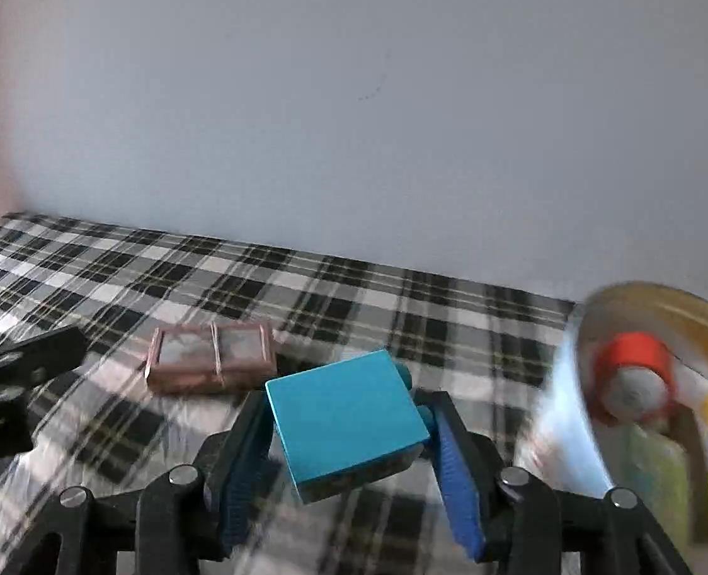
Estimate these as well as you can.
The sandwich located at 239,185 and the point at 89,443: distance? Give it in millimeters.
Not found
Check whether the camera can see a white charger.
No
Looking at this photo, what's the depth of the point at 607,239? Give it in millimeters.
267
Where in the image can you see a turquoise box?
345,420
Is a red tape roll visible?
Yes
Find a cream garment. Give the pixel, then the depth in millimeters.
Not in frame
